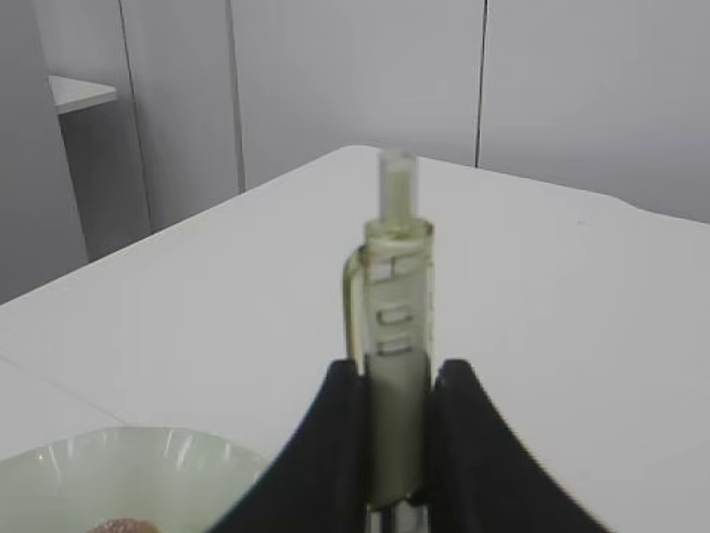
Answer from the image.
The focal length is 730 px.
Is the surface at (474, 270) more distant from the camera than 1700 mm?
no
How far is the surface at (121, 25) from where the picture was taken? Answer in a sentence.
Relative to the camera, the surface at (121, 25) sits at a depth of 1495 mm.
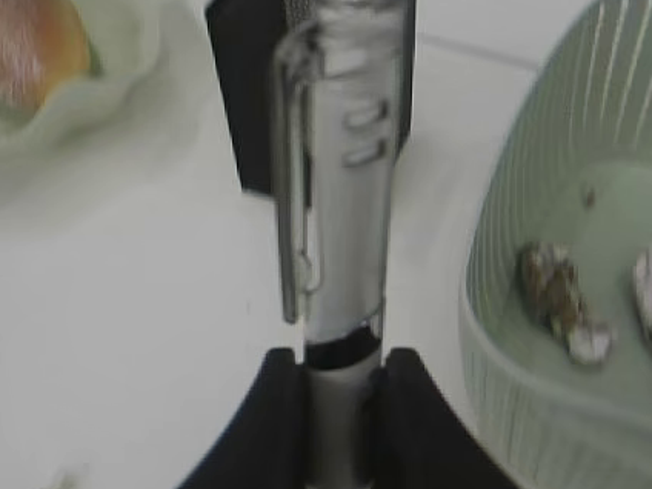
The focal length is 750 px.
Is the surface at (554, 260) more distant from the camera than 190 mm?
yes
How far is the surface at (475, 299) from where the picture was taken? Answer in a sentence.
Relative to the camera, the surface at (475, 299) sits at a depth of 269 mm.
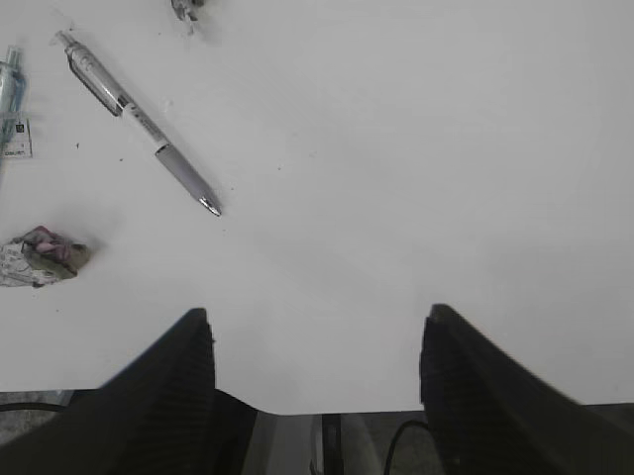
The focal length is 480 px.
Is the surface at (21, 141) more distant from the camera than 700 mm?
no
How far is the surface at (224, 34) from where the picture was taken? Answer in a sentence.
Relative to the camera, the surface at (224, 34) sits at a depth of 307 mm.
